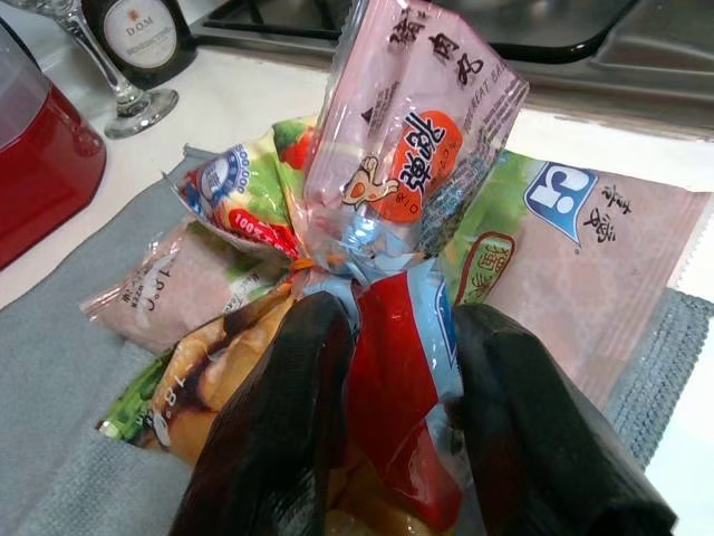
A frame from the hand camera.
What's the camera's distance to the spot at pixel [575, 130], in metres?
0.197 metres

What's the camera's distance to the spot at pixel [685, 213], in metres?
0.129 metres

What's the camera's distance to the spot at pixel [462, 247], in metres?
0.131 metres

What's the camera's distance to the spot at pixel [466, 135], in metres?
0.116 metres

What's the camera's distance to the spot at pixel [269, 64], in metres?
0.349 metres

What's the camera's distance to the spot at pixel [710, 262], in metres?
0.135 metres

